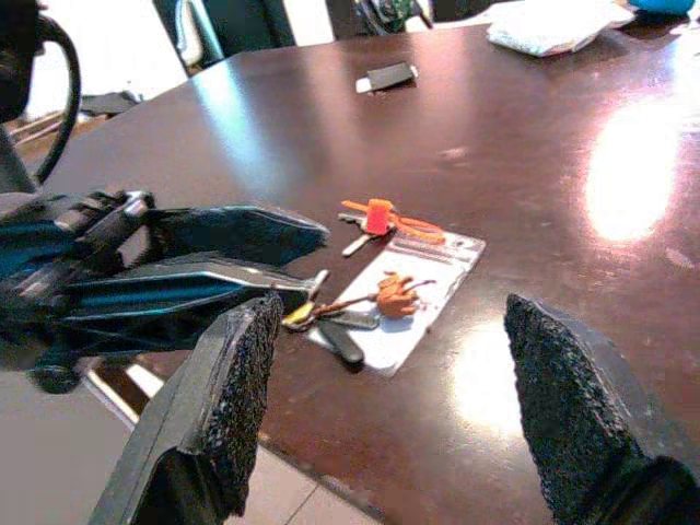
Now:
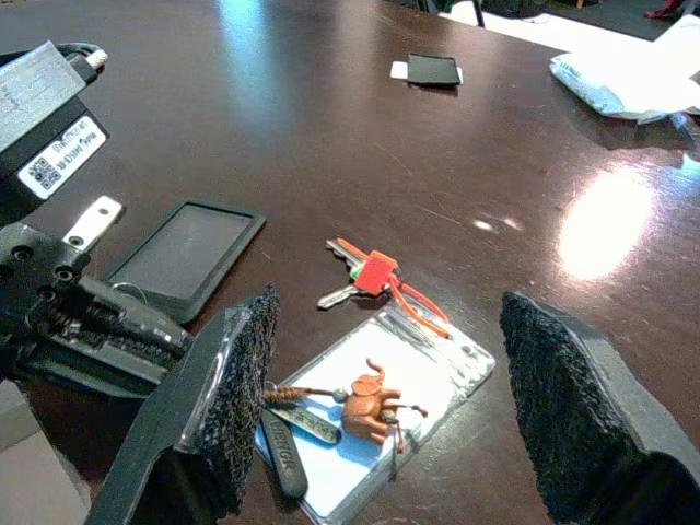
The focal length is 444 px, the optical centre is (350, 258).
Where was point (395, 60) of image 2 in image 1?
[358, 79]
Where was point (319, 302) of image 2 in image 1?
[344, 253]
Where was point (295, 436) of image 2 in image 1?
[347, 329]
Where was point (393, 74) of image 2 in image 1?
[358, 90]
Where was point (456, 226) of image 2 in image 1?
[437, 174]
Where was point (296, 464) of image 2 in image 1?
[352, 344]
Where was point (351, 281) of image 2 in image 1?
[363, 232]
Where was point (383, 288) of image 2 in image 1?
[388, 228]
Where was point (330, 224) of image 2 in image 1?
[338, 205]
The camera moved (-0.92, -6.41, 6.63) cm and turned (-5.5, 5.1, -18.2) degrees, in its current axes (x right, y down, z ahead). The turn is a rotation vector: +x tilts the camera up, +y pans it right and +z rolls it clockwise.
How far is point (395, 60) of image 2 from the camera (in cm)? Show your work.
Same point in image 1: (358, 79)
Lens distortion: small
Without the rotation = (358, 79) rotated by (5.5, -5.1, 18.2) degrees = (383, 35)
Disparity in y = 35 − 60 = -25 px
Pixels from centre = 35 − 258 = -223 px
Depth = (focal length × move down − pixels from centre × move ahead) ÷ disparity = (444 × (-6.41) − (-223) × 6.63) ÷ (-25) = (-2846.04 − (-1478.49)) ÷ (-25) = -1367.55 ÷ (-25) = 54.7 cm
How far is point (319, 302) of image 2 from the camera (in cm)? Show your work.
Same point in image 1: (344, 253)
Lens distortion: small
Without the rotation = (344, 253) rotated by (5.5, -5.1, 18.2) degrees = (313, 203)
Disparity in y = 203 − 302 = -99 px
Pixels from centre = 203 − 258 = -55 px
Depth = (focal length × move down − pixels from centre × move ahead) ÷ disparity = (444 × (-6.41) − (-55) × 6.63) ÷ (-99) = (-2846.04 − (-364.65)) ÷ (-99) = -2481.39 ÷ (-99) = 25.1 cm
